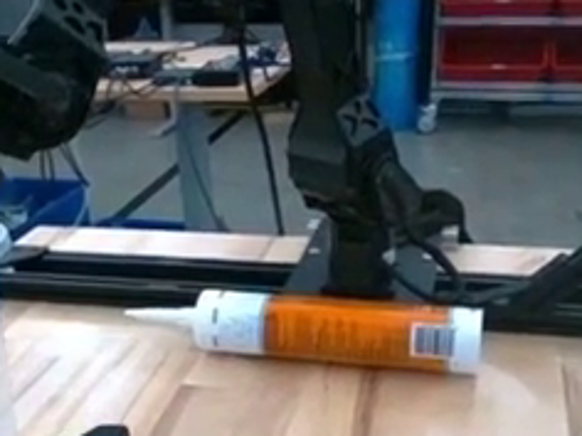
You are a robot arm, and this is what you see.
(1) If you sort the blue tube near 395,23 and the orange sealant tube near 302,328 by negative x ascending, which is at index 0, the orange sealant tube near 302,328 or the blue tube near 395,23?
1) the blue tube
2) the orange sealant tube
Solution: 1
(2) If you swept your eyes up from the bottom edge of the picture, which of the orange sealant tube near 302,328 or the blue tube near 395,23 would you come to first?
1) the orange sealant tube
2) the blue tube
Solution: 1
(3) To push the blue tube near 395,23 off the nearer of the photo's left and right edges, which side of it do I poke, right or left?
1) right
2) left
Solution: 2
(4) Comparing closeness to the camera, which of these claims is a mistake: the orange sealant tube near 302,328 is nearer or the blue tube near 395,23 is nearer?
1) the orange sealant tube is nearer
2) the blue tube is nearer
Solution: 2
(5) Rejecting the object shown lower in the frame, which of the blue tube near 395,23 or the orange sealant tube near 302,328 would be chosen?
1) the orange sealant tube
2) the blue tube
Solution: 2
